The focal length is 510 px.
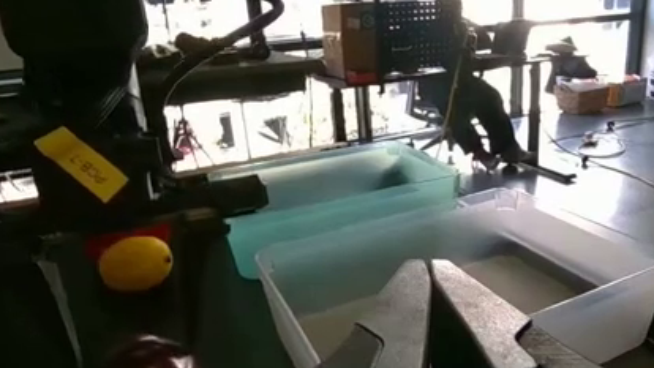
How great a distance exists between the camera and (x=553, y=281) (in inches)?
16.91

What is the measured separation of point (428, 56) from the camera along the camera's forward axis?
261.6 centimetres

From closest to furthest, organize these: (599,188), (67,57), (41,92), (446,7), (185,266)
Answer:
(67,57) → (41,92) → (185,266) → (446,7) → (599,188)

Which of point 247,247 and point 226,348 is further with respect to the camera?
point 247,247

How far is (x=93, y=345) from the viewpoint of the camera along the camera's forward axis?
429 mm

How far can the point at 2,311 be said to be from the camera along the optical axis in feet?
1.64

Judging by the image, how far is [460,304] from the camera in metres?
0.08

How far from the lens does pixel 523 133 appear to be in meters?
3.59

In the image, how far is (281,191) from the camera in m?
0.64

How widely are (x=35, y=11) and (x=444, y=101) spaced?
2.92m

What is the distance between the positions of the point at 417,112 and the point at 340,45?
98.7cm

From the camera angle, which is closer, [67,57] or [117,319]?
[67,57]

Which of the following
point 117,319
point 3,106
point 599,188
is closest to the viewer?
point 117,319

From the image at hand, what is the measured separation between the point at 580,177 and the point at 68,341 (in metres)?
3.43

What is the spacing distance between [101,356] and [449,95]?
2.73m

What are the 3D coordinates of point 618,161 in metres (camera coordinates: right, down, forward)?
(2.029, -0.156, 3.353)

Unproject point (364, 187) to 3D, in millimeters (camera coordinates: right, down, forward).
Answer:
(52, 4, 683)

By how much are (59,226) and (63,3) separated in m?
0.12

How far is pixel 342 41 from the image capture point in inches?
101.60

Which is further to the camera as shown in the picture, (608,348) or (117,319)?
(117,319)

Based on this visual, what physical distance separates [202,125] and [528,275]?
3.40m

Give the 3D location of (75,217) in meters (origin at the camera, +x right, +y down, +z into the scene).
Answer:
(-0.141, 0.019, 0.307)

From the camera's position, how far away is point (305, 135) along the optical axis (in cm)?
374.6
